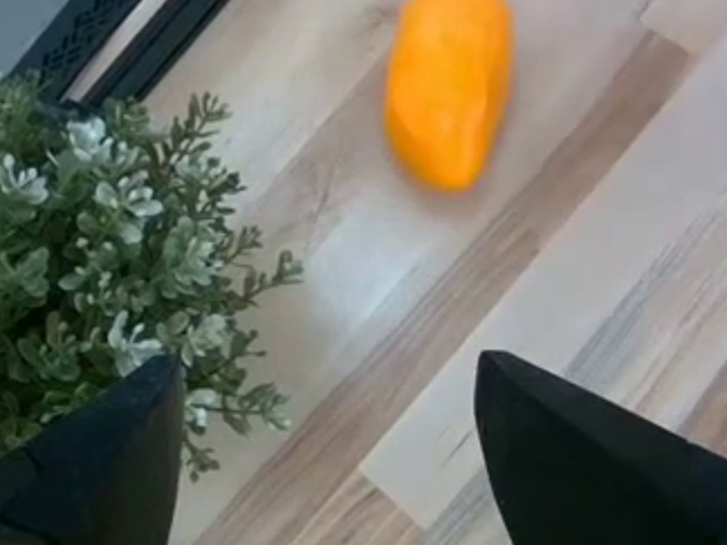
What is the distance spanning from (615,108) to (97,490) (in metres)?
0.37

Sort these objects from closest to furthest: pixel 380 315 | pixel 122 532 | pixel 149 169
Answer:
1. pixel 122 532
2. pixel 149 169
3. pixel 380 315

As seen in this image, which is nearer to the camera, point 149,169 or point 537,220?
point 149,169

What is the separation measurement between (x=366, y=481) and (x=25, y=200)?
234 mm

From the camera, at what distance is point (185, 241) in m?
0.22

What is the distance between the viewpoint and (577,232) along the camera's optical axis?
1.249 ft

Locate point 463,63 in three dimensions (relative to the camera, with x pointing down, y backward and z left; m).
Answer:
(-0.098, -0.350, -0.045)

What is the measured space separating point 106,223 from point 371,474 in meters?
0.21

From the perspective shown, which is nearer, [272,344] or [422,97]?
[422,97]

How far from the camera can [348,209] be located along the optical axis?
39.2 centimetres

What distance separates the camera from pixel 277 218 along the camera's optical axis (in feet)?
1.29

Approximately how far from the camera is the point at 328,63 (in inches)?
16.05

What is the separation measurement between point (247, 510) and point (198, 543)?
0.03 m

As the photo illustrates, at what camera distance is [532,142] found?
1.281 feet

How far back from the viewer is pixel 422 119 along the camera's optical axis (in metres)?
0.35

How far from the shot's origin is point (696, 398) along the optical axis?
1.187ft

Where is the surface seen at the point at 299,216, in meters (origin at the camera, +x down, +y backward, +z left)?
(-0.030, -0.393, 0.036)

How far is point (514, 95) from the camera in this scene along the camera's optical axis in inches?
15.59

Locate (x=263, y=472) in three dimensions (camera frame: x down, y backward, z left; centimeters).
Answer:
(10.2, -37.0, 5.2)

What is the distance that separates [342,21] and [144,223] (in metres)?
0.24

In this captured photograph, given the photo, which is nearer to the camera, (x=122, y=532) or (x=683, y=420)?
(x=122, y=532)

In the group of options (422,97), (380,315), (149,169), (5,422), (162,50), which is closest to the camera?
(5,422)

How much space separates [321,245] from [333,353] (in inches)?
2.26
